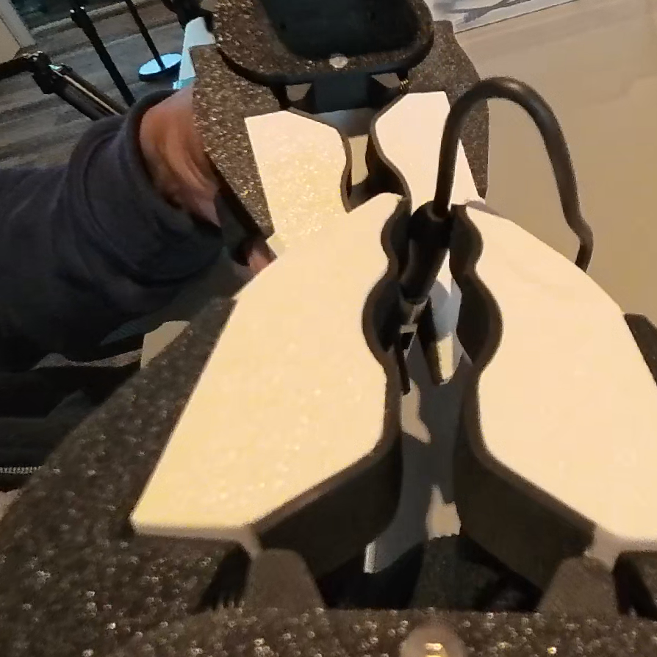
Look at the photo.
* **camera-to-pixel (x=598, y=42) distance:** 17.6 inches
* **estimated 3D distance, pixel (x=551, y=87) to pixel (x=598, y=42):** 3.2 inches
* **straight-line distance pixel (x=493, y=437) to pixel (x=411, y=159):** 4.6 inches
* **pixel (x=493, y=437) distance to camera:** 2.9 inches
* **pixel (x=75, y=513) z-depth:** 2.9 inches
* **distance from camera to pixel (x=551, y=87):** 16.6 inches
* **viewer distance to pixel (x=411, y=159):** 6.8 inches
